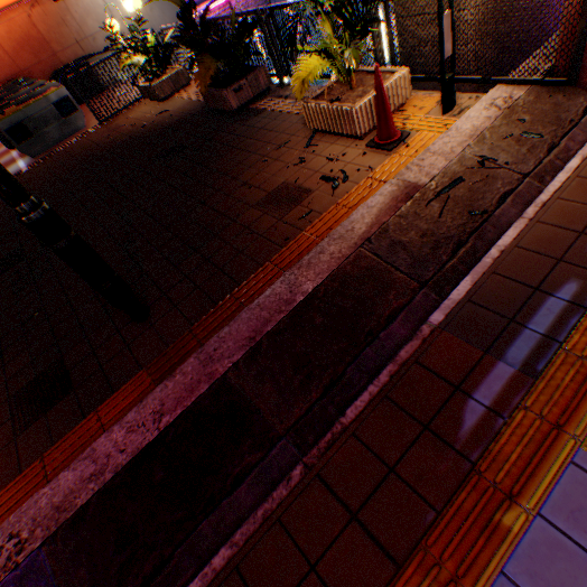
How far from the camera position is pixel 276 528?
225cm

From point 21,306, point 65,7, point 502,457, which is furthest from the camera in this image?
point 65,7

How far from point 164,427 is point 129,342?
1.19 m

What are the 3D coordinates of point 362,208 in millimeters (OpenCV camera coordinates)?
(696, -858, 3585)

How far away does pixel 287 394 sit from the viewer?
2683mm

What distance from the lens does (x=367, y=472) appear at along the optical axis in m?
2.27

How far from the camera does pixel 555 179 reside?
3300 mm

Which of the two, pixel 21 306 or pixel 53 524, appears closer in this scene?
pixel 53 524

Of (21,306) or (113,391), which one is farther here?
(21,306)

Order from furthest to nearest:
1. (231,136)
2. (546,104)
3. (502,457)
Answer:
(231,136)
(546,104)
(502,457)

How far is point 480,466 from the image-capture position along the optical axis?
208 cm

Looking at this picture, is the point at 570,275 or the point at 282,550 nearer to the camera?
the point at 282,550

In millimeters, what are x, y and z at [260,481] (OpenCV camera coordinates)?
(-220, 1252, 2432)

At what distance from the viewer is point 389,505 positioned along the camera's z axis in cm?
212

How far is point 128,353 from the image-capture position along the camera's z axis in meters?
3.46

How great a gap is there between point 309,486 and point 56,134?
1145 centimetres

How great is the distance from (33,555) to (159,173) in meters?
5.37

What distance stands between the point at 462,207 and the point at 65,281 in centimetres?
485

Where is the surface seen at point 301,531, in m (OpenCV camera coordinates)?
(0.05, 1.43, 2.19)

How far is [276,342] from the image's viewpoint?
2915mm

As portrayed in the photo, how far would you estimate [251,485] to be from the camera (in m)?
2.43

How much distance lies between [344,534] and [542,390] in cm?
149

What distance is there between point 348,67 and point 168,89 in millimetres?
6411
